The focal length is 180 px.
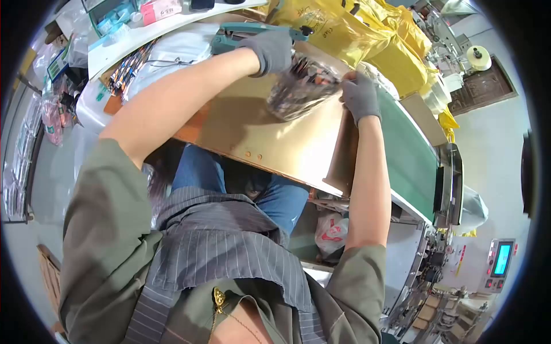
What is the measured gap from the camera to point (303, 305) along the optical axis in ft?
0.558

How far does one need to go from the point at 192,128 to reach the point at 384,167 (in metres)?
0.468

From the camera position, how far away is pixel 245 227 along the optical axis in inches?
15.08

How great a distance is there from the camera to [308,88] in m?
0.310

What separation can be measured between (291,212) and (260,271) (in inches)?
15.56

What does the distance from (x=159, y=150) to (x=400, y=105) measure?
4.107 feet

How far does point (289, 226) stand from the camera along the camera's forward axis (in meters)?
0.529

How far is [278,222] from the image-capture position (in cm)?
51.4

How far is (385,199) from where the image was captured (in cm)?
23.9

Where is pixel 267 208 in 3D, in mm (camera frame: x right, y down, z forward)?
(1, 106, 534)

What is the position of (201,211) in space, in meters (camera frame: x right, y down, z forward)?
(-0.161, 0.093, 0.402)

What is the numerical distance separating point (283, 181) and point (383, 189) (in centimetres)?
35.7

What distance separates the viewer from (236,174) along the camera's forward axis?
1014 mm

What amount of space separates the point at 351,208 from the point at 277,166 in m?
0.397

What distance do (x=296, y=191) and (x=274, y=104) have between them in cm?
27.9

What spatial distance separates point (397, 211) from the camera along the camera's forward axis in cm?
63.7

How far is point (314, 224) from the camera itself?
1.117 m

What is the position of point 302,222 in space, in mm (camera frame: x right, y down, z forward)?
(248, 340, 1184)
